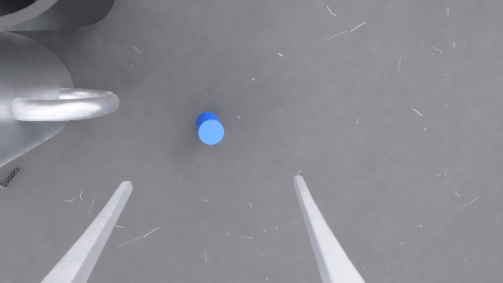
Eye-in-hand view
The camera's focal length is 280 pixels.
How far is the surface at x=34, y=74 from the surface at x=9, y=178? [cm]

10 cm

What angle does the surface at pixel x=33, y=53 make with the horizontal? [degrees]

90°

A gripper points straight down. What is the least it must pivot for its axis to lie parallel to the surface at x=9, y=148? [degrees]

1°

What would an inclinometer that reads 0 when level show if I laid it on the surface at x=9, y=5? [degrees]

83°

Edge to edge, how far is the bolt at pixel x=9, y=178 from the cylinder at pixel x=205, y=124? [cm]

13 cm

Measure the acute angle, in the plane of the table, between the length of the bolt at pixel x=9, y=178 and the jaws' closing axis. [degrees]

45°

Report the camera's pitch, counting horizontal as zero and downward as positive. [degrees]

69°

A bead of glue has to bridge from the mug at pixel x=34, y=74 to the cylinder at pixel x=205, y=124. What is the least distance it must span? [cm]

5 cm

